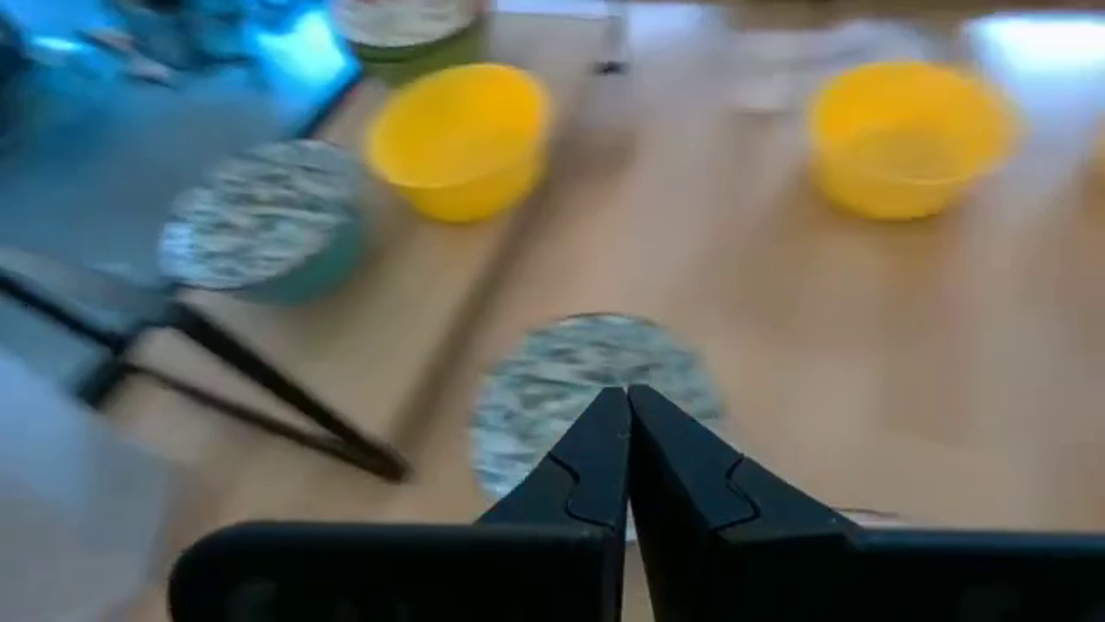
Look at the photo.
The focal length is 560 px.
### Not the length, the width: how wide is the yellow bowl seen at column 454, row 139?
11.4 cm

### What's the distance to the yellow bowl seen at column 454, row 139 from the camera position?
39.4 cm

